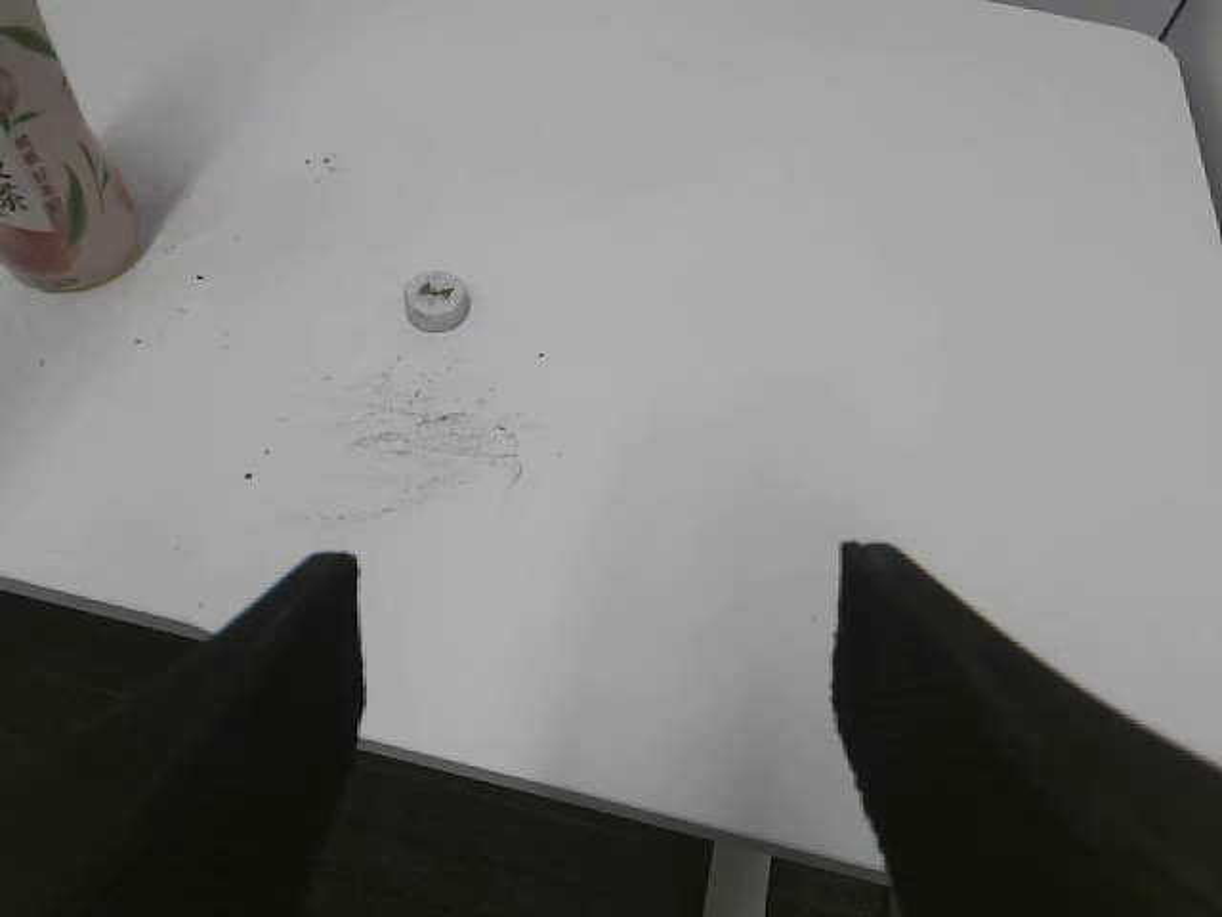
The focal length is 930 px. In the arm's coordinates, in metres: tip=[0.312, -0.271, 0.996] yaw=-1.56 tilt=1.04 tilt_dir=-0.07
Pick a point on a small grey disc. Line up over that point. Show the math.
Small grey disc: pixel (436, 298)
Where the gripper would land: (504, 902)
Gap right in the image ≈ -0.045 m
Gap up in the image ≈ 0.256 m
Image right, in the arm's axes = (cos(yaw), sin(yaw)) = (cos(-1.56), sin(-1.56)) = (0.011, -1.000)
Image up, in the arm's axes = (-sin(yaw), cos(yaw)) = (1.000, 0.011)
Move = gap right * image right + gap up * image up = -0.045 * (0.011, -1.000) + 0.256 * (1.000, 0.011) = (0.256, 0.048) m
Goal = tip + move = (0.312, -0.271) + (0.256, 0.048) = (0.568, -0.223) m
Length of the move = sqrt(0.256^2 + 0.048^2) = 0.260 m
Lined up already (within 0.02 m)? 0.260 >= 0.02, so no
